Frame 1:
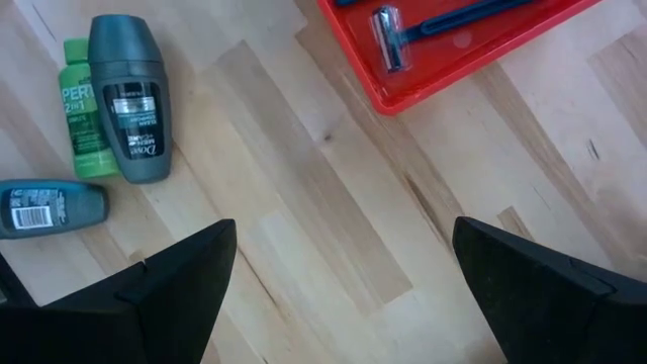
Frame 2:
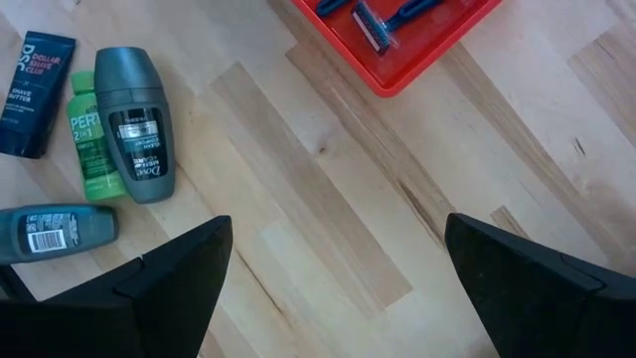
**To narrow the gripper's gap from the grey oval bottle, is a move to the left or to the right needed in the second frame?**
left

